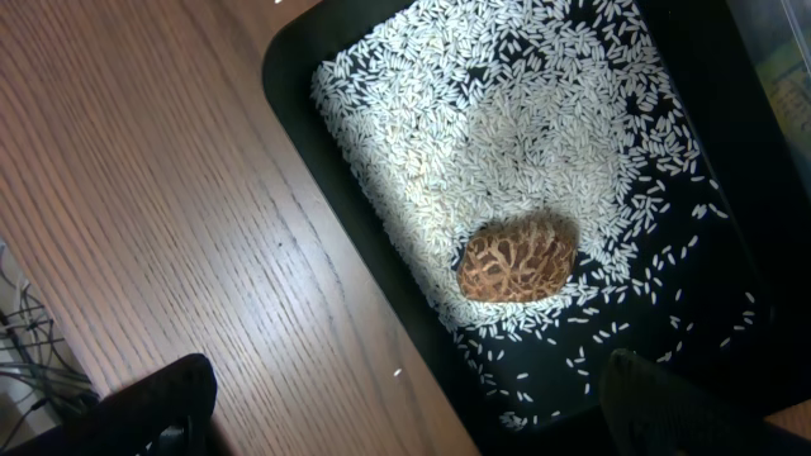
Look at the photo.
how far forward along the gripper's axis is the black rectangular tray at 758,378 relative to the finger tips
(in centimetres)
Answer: 9.4
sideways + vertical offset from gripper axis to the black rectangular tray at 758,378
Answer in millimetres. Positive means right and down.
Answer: 192, 99
